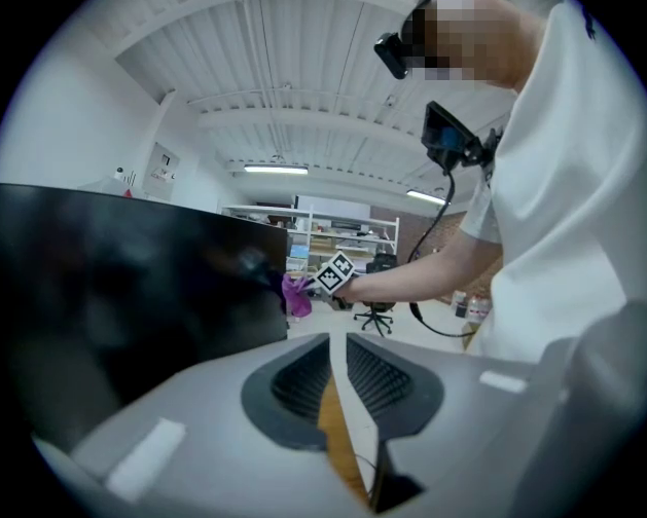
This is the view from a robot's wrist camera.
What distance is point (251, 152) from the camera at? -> Depth: 2.430 metres.
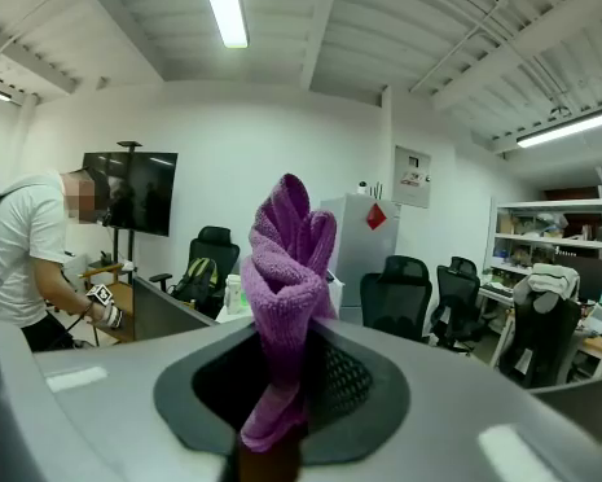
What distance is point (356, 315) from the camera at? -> Depth: 1.408 metres.
